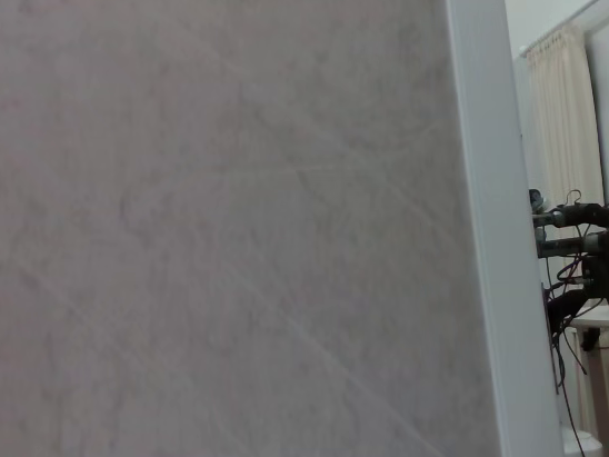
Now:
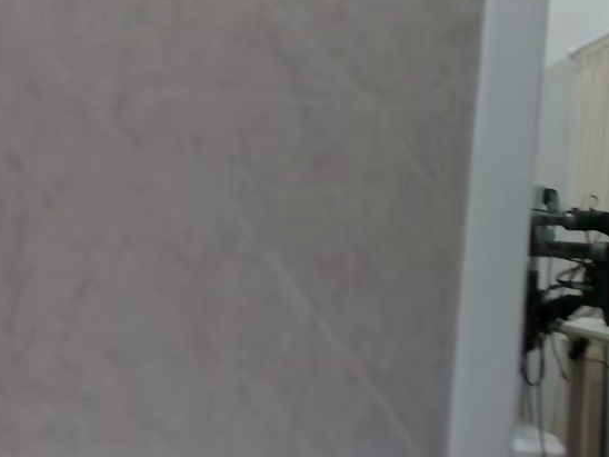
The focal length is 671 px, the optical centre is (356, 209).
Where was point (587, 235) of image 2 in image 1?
[577, 229]
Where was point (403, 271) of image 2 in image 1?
[424, 314]
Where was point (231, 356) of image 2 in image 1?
[275, 432]
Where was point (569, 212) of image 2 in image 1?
[556, 210]
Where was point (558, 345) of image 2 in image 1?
[570, 339]
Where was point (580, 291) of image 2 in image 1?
[582, 285]
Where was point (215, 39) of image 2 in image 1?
[202, 128]
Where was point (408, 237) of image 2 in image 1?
[422, 280]
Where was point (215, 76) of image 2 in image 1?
[208, 163]
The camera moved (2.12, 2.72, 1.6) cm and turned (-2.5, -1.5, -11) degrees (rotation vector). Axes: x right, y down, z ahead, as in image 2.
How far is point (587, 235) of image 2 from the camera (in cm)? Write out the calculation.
Same point in image 1: (577, 229)
Lens distortion: small
Corrected for the turn = (577, 229) rotated by (2.5, 1.5, 11) degrees = (591, 244)
Parallax in y = 244 - 235 = 9 px, too small to triangulate
Depth by eye ≈ 207.7 cm
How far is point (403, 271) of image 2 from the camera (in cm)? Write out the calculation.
Same point in image 1: (424, 314)
Lens distortion: small
Corrected for the turn = (424, 314) rotated by (2.5, 1.5, 11) degrees = (423, 297)
Parallax in y = 297 - 271 = 26 px
Pixels from centre = 297 - 209 = 88 px
Depth = (focal length × move down - pixels from centre × move ahead) / parallax = (671 × 2.72 - 88 × 1.6) / 26 = (1825.12 - 140.8) / 26 = 1684.32 / 26 = 64.8 cm
